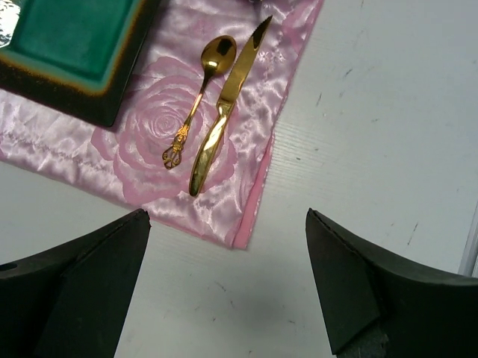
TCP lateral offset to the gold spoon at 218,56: 0.7 inches to the left
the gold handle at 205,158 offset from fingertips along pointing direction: 5.5 inches
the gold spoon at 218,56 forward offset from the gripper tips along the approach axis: 9.0 inches
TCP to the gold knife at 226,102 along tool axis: 7.4 inches
